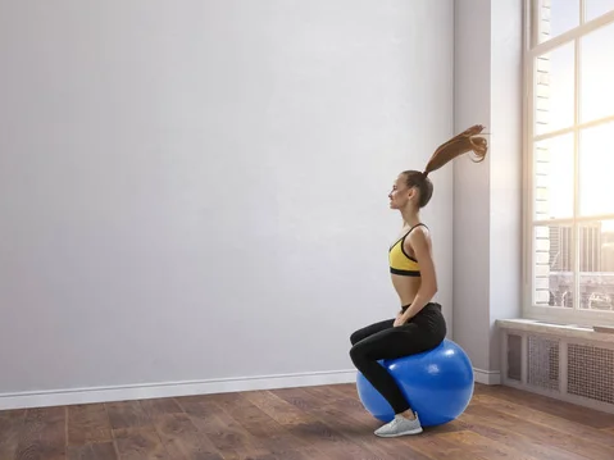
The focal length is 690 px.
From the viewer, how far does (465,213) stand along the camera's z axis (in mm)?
4737

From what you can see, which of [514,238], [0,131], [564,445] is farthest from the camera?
[514,238]

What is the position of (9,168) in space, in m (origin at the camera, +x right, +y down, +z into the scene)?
(-1.63, -0.34, 3.81)

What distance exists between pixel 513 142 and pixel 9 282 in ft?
10.5

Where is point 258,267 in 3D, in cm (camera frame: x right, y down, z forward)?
(-31, 23, 435)

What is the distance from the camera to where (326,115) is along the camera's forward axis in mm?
4565

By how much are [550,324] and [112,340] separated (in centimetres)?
257

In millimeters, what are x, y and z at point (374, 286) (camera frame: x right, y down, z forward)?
(459, 381, 4655)

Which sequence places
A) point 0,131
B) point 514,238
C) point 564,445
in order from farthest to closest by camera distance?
point 514,238, point 0,131, point 564,445

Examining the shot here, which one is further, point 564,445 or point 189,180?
point 189,180

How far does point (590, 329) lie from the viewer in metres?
3.76

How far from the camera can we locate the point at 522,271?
14.9 ft

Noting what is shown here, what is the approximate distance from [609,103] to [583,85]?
0.86 feet

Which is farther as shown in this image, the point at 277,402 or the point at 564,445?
the point at 277,402

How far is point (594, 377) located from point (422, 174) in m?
1.53

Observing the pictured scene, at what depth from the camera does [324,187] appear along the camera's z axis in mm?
4550

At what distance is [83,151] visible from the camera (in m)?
3.96

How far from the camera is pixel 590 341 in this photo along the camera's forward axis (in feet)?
12.3

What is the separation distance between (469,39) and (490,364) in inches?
87.2

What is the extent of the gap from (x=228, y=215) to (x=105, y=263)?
0.79m

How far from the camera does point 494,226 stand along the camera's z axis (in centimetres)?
448

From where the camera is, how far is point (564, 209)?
4212 millimetres
